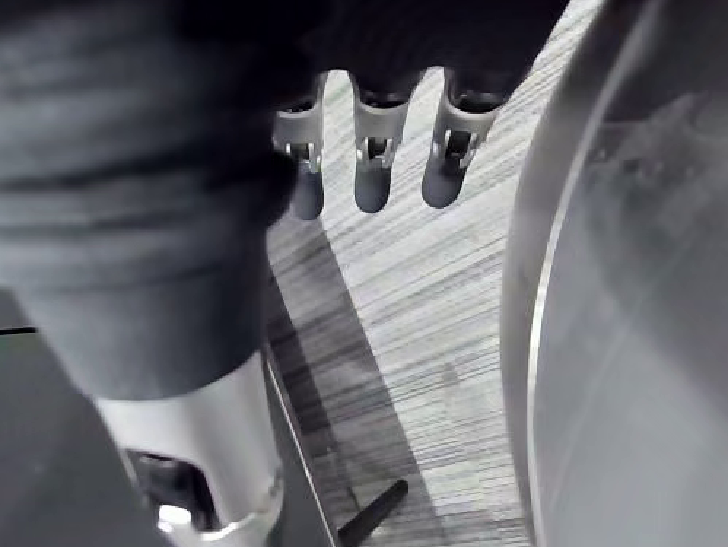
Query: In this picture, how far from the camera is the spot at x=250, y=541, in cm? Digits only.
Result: 8.0
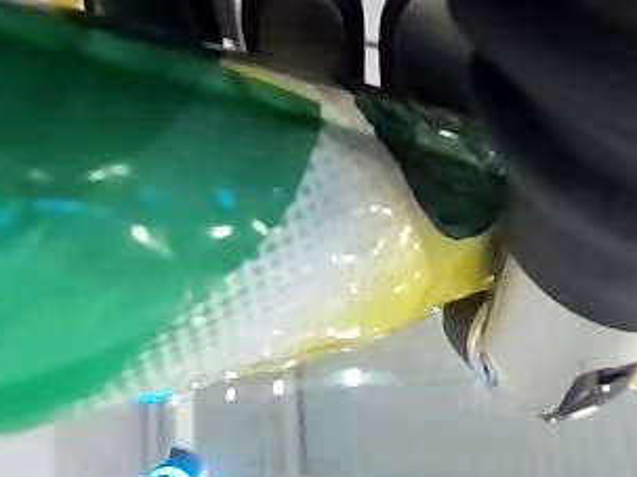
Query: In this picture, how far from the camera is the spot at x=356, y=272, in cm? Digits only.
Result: 7.1
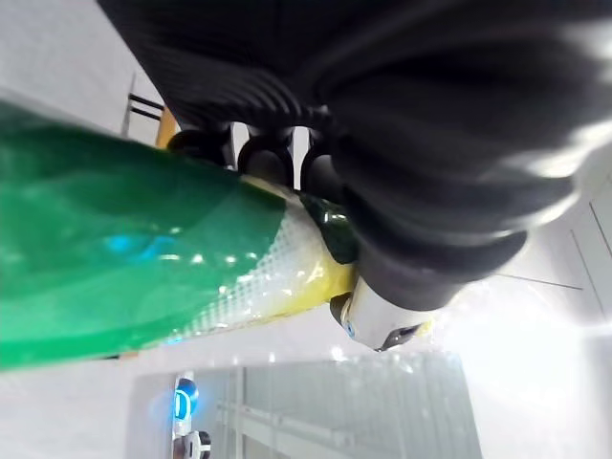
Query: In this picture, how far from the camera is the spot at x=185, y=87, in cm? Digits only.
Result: 7.5
